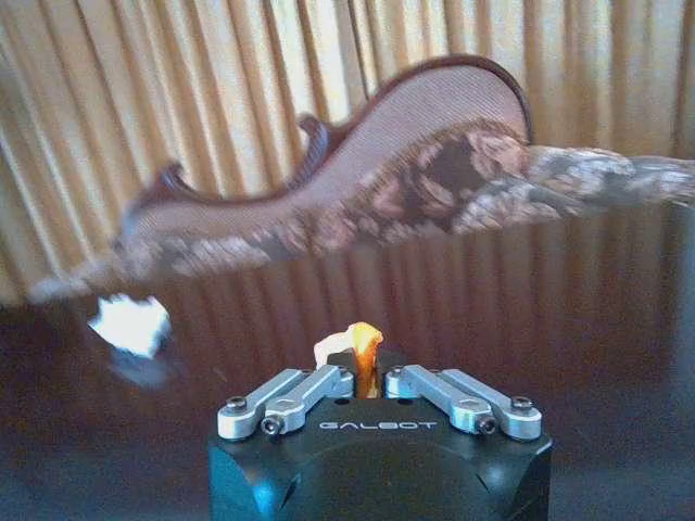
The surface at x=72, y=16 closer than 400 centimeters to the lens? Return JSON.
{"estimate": true}

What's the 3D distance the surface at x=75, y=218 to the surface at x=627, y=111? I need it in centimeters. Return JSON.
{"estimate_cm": 284.9}

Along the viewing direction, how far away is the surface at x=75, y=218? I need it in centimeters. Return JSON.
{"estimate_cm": 225.9}

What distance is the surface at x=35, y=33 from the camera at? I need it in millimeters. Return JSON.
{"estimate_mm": 1968}

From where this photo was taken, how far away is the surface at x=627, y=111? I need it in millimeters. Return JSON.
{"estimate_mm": 2007}

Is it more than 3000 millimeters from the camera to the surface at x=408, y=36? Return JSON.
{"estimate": false}

